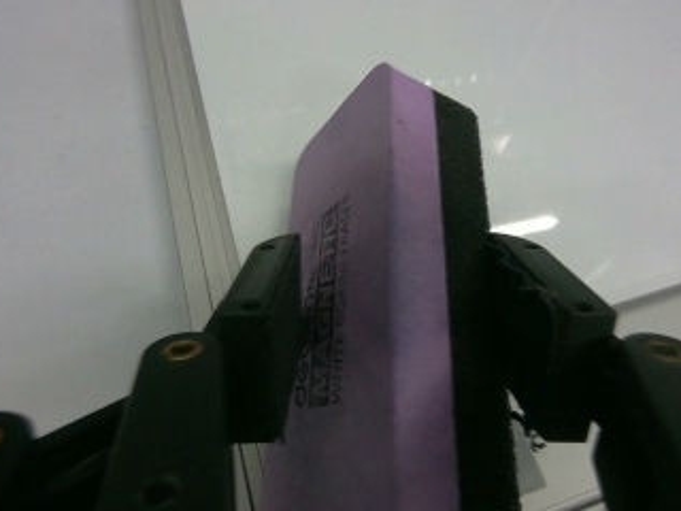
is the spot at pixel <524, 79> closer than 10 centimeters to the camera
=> no
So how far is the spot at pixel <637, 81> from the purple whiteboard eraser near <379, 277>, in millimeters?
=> around 175 millimeters
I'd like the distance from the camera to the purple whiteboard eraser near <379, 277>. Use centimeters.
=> around 8.5 centimeters
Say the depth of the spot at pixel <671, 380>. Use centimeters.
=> around 6.0 centimeters
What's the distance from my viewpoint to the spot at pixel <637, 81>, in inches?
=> around 7.5 inches
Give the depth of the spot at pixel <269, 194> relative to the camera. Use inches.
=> around 6.3 inches
